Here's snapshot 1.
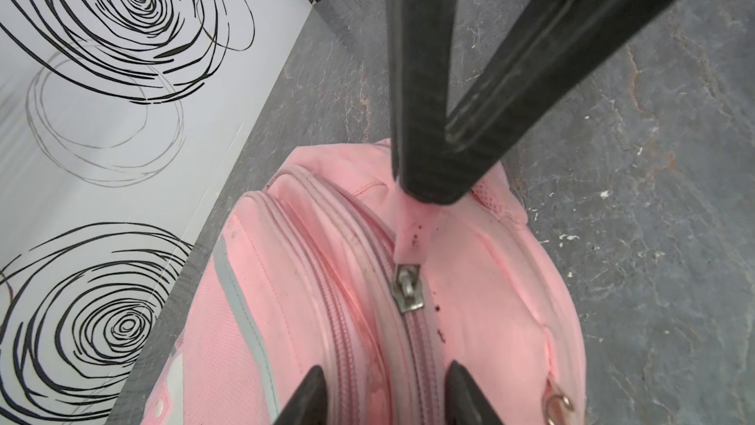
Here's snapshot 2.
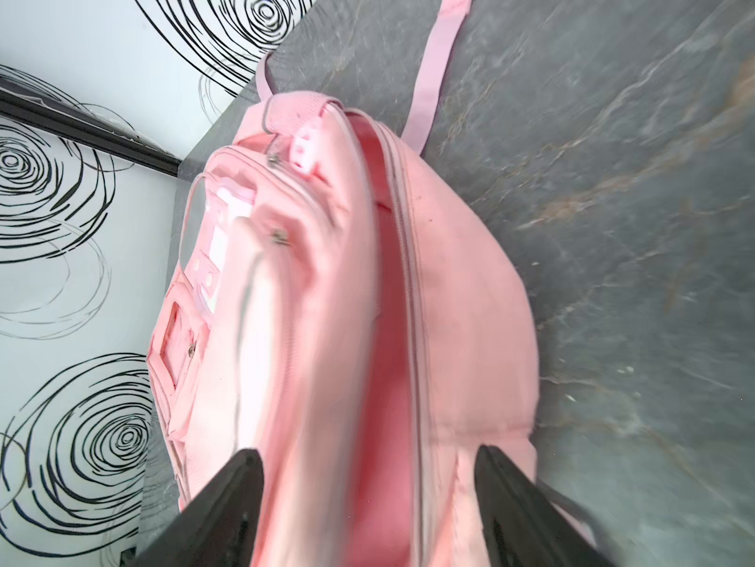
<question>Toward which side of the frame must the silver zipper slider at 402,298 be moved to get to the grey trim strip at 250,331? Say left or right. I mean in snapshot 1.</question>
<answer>left</answer>
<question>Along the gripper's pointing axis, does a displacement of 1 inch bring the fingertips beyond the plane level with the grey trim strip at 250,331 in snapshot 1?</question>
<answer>no</answer>
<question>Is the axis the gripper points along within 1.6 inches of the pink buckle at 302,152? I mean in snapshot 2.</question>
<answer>no</answer>
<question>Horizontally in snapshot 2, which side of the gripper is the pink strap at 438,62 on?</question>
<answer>right</answer>
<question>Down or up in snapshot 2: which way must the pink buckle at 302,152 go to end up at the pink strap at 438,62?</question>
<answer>up</answer>
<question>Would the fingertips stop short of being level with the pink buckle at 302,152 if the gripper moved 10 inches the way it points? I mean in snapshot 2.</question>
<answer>no</answer>
